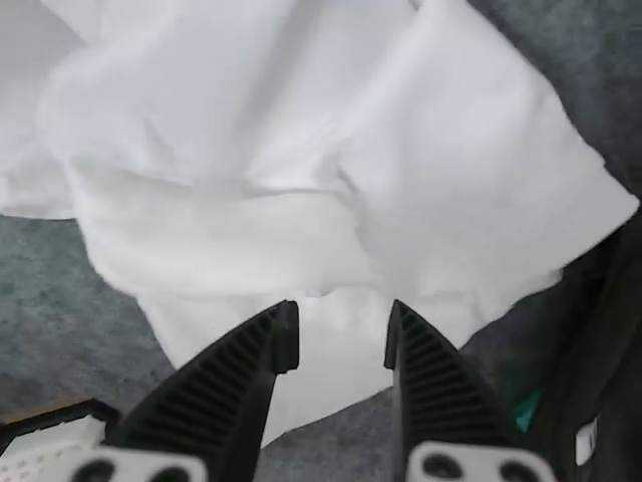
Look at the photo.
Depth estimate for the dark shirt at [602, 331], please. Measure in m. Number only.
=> 0.161
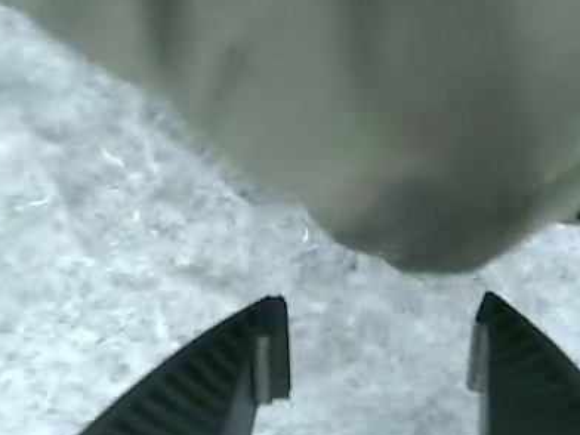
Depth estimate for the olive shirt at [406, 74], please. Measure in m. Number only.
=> 0.124
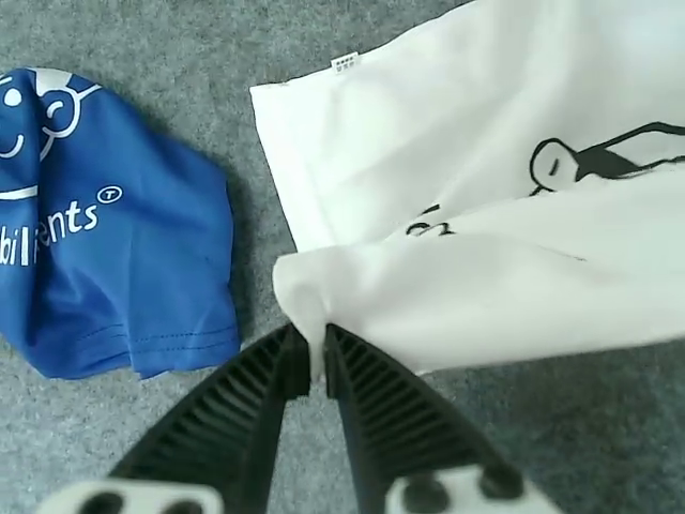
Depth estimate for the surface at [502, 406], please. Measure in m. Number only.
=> 0.244
